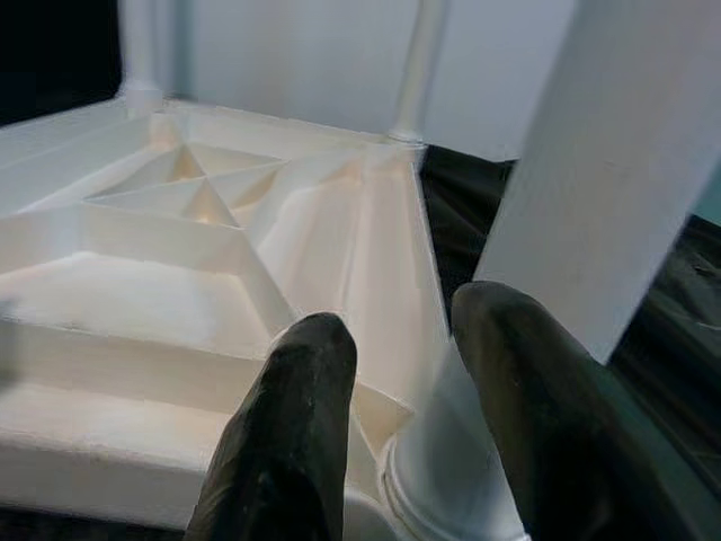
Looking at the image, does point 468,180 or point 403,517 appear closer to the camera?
point 403,517

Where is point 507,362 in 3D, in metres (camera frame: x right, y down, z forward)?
(0.023, 0.015, 0.073)

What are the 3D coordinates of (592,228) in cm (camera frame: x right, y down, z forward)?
(4.7, -0.8, 9.3)

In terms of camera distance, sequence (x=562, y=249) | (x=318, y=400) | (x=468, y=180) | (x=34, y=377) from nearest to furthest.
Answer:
(x=318, y=400) → (x=562, y=249) → (x=34, y=377) → (x=468, y=180)

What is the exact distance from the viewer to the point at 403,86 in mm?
463

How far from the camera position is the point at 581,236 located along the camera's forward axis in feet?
0.307

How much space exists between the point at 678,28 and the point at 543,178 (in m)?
0.033

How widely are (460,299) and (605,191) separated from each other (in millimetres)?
37

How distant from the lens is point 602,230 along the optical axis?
92 millimetres

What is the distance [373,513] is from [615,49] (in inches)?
4.60

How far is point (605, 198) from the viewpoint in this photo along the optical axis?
9.1cm

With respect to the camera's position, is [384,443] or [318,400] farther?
[384,443]

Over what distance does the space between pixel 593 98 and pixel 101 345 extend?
13.5cm

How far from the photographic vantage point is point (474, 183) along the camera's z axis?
47.0cm

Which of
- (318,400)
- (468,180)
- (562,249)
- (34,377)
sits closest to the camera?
(318,400)

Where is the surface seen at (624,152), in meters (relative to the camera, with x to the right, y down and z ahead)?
(0.051, -0.022, 0.088)

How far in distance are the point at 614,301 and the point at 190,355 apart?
0.108 m

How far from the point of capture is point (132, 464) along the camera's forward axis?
114mm

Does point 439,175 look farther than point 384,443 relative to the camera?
Yes

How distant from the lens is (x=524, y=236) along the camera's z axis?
0.336 ft

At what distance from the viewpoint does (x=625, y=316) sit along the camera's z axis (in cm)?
10.1

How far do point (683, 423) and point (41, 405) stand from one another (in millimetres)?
274

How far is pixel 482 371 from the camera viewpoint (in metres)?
0.082
